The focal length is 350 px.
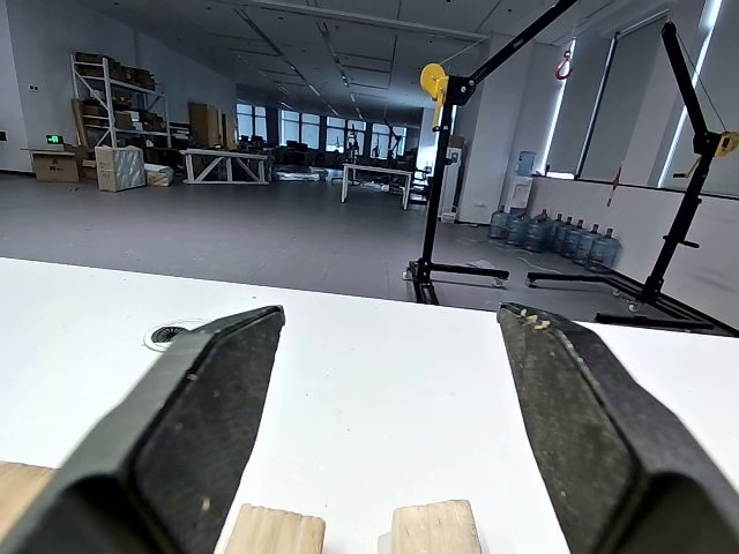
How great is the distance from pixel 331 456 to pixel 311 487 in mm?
23

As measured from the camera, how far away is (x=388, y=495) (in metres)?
0.189

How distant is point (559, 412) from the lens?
68 millimetres

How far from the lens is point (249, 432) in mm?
81

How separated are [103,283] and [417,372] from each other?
0.367 meters

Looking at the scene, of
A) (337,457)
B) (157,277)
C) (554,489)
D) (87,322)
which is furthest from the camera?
(157,277)

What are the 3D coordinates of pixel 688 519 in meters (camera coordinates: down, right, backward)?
(0.029, 0.040, -0.044)

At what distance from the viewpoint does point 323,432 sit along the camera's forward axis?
22.6cm

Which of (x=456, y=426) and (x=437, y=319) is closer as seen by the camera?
(x=456, y=426)

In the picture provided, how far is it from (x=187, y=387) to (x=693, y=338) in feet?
1.819

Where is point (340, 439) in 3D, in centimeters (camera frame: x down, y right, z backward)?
(9.2, -2.2, -22.3)

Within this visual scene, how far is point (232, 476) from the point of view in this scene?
0.240 ft

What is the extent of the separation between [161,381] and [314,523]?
11.7 cm

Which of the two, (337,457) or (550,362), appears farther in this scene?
(337,457)

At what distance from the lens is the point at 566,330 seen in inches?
2.86

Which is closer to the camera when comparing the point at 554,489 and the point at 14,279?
the point at 554,489

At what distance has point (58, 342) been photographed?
0.285m

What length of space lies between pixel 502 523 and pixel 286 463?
0.120 meters

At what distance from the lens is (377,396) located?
266 millimetres

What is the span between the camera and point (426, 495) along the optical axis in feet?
0.629

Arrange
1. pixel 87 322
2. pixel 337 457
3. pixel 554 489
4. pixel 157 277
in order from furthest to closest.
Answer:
pixel 157 277, pixel 87 322, pixel 337 457, pixel 554 489

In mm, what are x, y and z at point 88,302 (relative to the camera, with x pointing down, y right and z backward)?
(8, -287, -351)

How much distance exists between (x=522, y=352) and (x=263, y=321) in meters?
0.064
